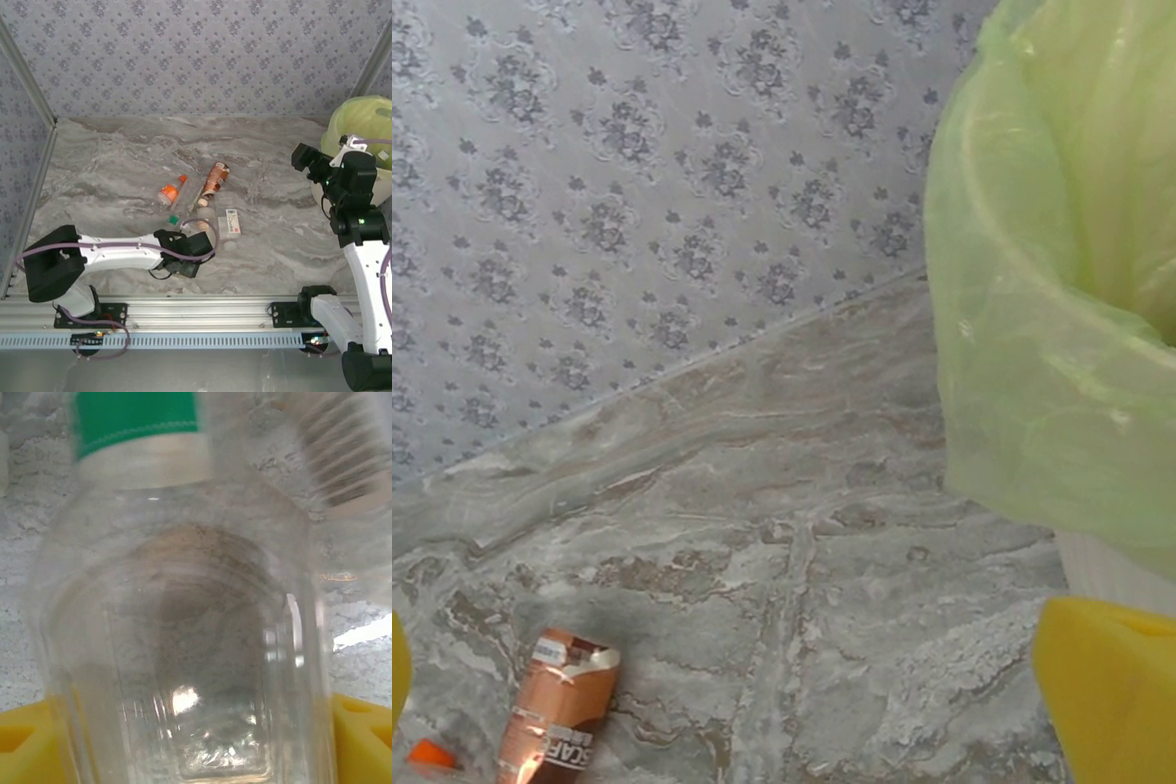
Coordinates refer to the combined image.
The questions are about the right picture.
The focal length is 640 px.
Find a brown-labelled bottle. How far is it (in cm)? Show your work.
Position in the image: (557, 729)
Endpoints: (514, 702), (598, 729)
Apparent size = sqrt((598 - 514)^2 + (729 - 702)^2) = 88 px
True size: about 5.7 cm
Distance from the camera = focal length * true size / apparent size = 640 * 5.7 / 88 = 41.5 cm
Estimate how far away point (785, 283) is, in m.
0.620
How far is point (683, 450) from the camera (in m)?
0.578
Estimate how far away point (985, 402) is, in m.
0.157
